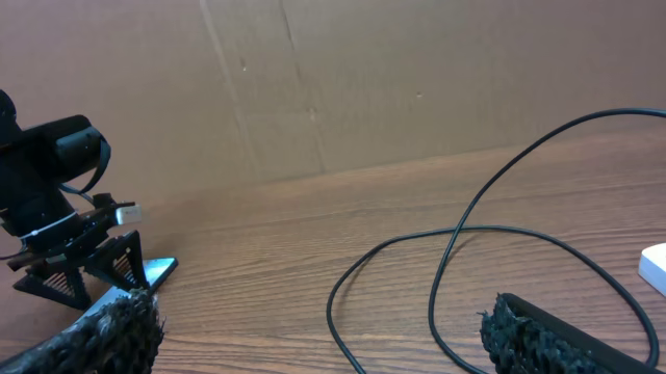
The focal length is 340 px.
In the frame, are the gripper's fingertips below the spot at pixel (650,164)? yes
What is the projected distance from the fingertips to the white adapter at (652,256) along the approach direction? 15.7 cm
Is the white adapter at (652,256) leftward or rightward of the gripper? right
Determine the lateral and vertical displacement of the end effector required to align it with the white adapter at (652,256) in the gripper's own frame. 26.4 cm right / 9.6 cm down
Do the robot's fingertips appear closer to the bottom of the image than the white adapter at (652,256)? yes
